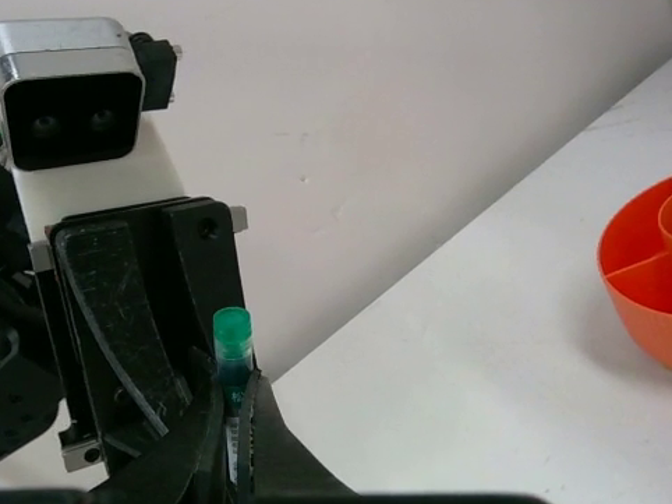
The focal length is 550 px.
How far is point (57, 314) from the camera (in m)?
0.192
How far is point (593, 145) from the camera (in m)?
0.629
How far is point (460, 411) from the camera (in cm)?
52.2
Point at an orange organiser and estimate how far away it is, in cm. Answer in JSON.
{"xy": [654, 264], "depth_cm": 38.9}
